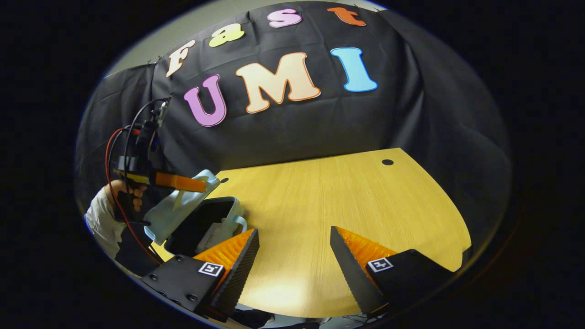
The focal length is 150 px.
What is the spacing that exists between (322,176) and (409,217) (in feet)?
1.307

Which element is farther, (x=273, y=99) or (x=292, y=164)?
(x=292, y=164)

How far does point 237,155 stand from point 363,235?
73.1 cm

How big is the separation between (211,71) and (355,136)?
0.878 m

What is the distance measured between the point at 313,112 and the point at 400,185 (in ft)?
1.687

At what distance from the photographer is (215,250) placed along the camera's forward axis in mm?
91

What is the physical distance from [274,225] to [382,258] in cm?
39.8

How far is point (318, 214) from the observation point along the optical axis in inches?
17.07

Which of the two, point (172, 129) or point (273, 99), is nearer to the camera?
point (273, 99)

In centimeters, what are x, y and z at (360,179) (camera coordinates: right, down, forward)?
(27.1, 4.9, 53.3)

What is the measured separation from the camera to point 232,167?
32.60 inches

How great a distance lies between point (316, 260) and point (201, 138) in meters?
0.865

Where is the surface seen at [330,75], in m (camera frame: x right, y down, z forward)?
(0.178, -0.491, 0.534)

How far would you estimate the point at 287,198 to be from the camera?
53.2 cm

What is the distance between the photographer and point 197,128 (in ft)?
2.280

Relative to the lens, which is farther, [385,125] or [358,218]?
[385,125]

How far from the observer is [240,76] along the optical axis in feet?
1.831

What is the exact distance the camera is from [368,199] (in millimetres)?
431

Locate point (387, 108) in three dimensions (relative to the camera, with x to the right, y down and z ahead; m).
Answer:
(0.489, -0.349, 0.571)

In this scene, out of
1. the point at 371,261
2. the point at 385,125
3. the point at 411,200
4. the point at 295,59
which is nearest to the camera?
the point at 371,261

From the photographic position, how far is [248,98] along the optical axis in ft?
2.006

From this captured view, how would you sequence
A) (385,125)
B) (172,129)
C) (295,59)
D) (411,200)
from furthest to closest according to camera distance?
(172,129) → (385,125) → (295,59) → (411,200)

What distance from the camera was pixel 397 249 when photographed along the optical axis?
9.39 inches
